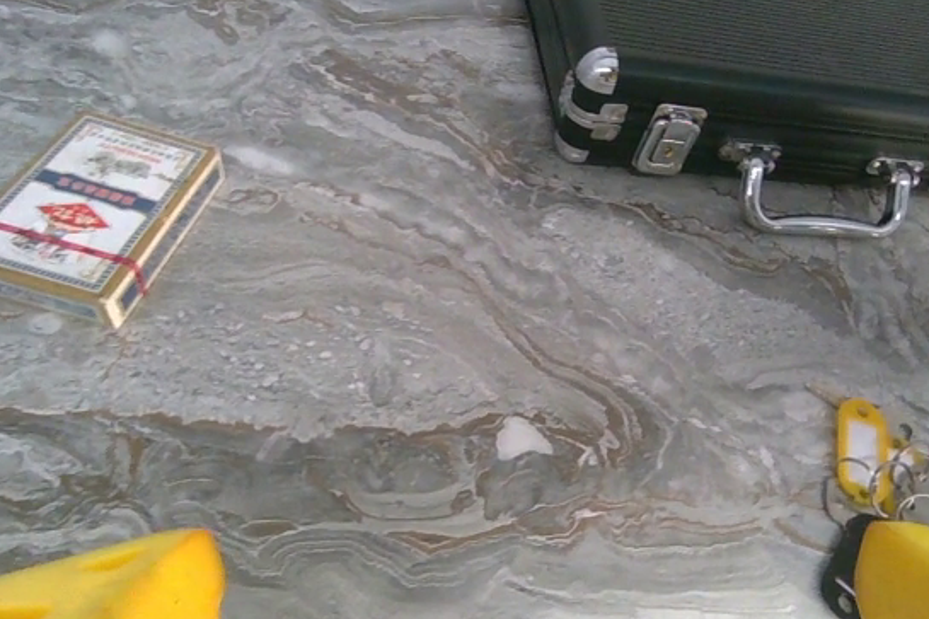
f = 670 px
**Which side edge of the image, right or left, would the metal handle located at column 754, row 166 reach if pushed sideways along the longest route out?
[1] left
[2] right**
1

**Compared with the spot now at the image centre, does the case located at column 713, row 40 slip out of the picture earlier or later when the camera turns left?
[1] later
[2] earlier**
2

